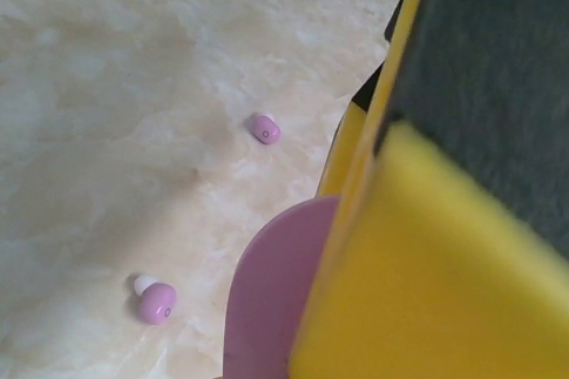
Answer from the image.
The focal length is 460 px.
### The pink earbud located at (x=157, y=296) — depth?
9.0 in

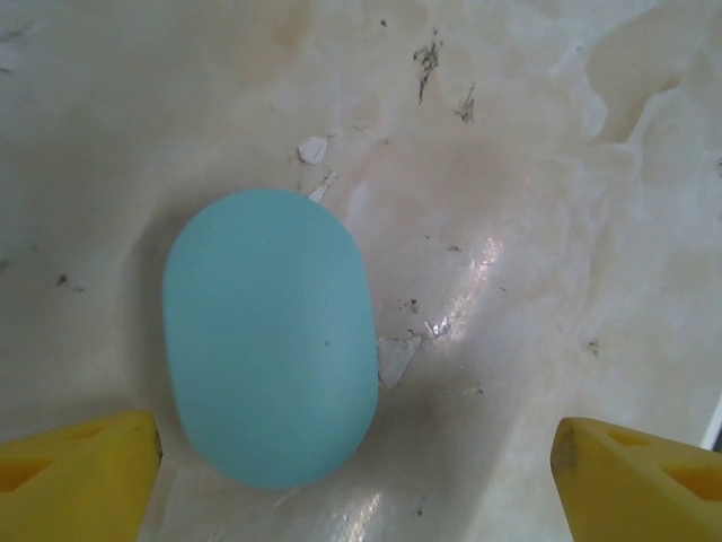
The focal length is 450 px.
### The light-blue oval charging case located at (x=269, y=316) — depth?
3.4 in

